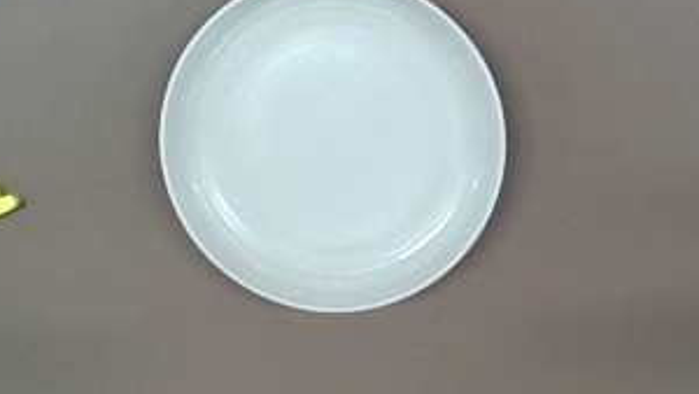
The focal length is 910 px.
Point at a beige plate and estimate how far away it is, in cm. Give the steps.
Location: (336, 138)
Endpoints: (159, 141), (506, 141)
Apparent span = 506 - 159 = 347 px
Physical span ≈ 19.9 cm
Depth = focal length * physical span / apparent span = 910 * 19.9 / 347 = 52.2 cm
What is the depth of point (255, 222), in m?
0.548
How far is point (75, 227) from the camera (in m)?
0.556
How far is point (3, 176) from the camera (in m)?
0.549
